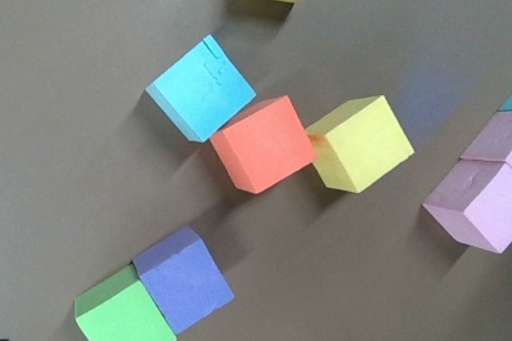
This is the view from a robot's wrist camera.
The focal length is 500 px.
Ignore everything else; how wide is the purple block at pixel (184, 282), in millimetres? 58 mm
What's the z-distance of the purple block at pixel (184, 282) from the camera, in millimetres? 403 mm
In this picture, how far from the camera is the orange cube at pixel (261, 147), in millimetres? 406 mm
